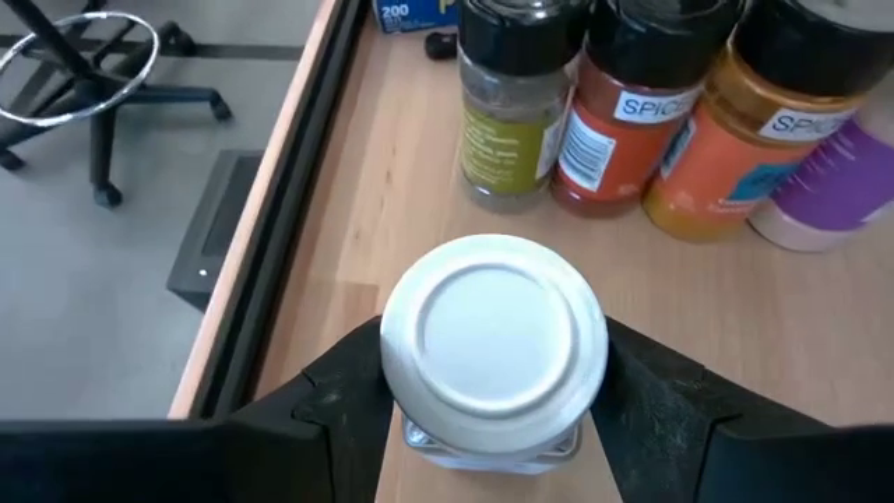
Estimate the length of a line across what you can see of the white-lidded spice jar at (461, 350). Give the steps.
Actual span ≈ 4.2 cm
Edge pixels: (380, 346), (606, 359)
Span in pixels = sqrt((606 - 380)^2 + (359 - 346)^2) = 226 px
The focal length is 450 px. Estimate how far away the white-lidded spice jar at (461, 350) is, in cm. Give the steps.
Depth = focal length * actual span / span in pixels = 450 * 4.2 / 226 = 8.4 cm
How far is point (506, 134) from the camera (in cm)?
17.5
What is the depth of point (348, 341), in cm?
8.6
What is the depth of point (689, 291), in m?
0.201
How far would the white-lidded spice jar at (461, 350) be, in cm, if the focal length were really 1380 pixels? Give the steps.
Depth = focal length * actual span / span in pixels = 1380 * 4.2 / 226 = 25.6 cm
